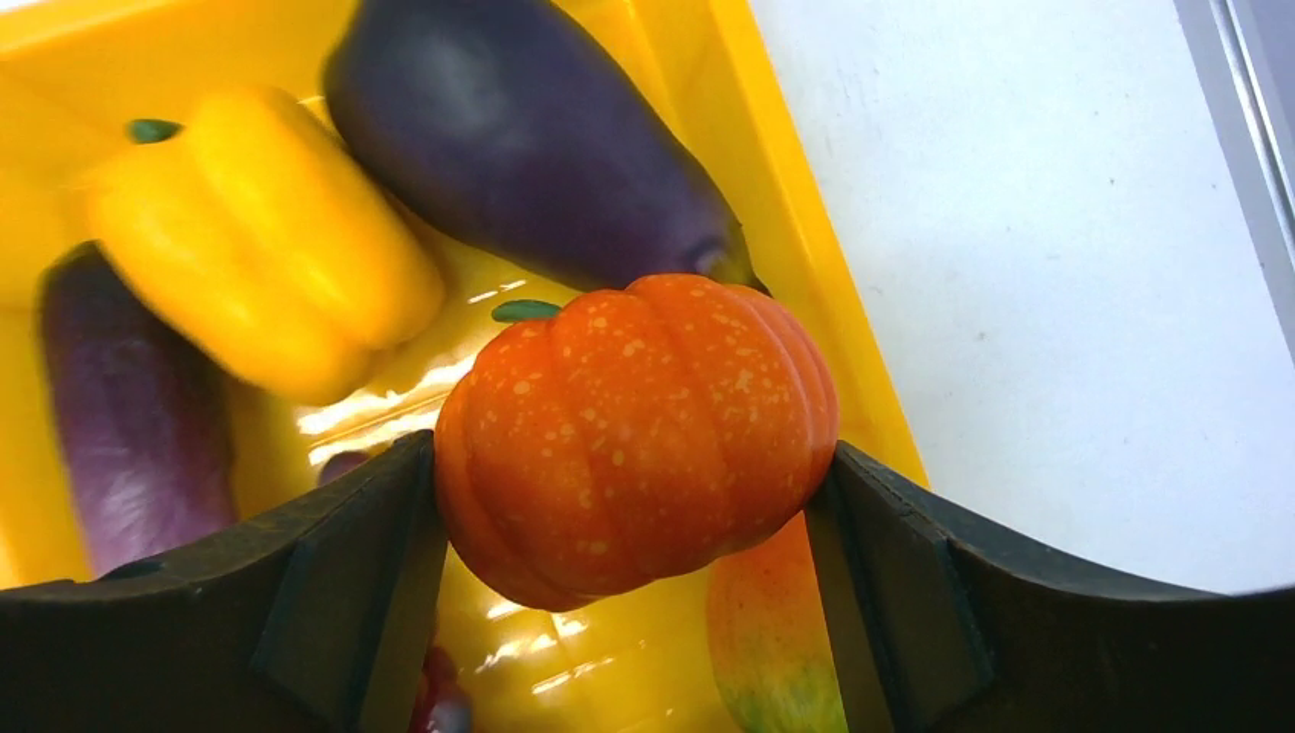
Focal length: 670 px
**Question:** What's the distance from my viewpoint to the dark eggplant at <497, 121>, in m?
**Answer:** 0.174

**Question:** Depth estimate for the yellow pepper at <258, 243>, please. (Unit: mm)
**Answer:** 170

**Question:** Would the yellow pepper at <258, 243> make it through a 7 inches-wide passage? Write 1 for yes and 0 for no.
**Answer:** 1

